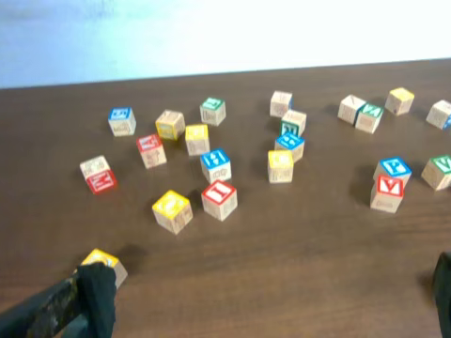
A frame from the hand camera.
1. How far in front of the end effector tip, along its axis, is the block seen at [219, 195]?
Around 0.229 m
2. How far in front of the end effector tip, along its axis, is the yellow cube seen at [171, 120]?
Around 0.358 m
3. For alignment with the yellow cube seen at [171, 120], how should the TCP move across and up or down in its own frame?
0.134 m left; 0.058 m down
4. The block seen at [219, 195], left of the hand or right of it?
Left
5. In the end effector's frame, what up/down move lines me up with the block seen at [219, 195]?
0.107 m down
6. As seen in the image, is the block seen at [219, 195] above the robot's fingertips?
Yes
